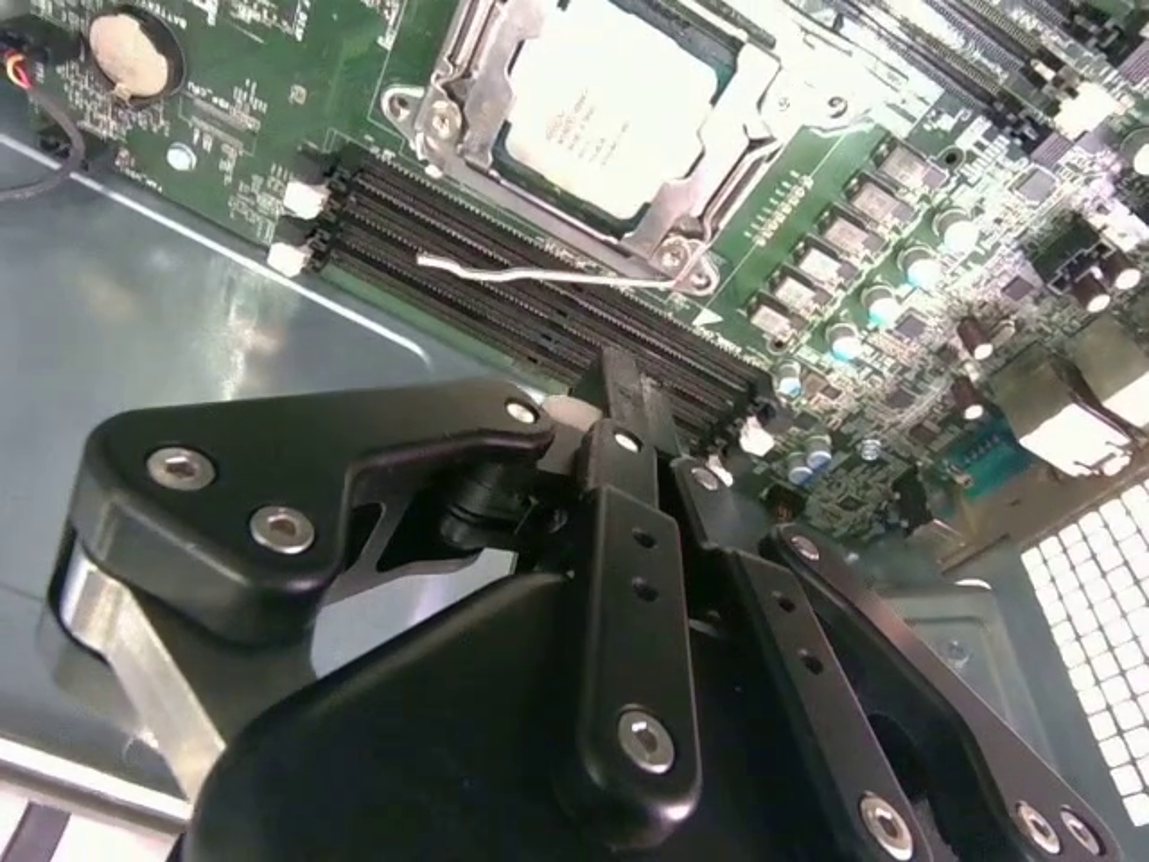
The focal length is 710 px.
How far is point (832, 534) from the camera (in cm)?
26.8
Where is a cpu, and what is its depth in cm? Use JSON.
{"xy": [584, 105], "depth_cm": 17.2}
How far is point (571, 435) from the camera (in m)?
0.122
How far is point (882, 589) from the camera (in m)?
0.222
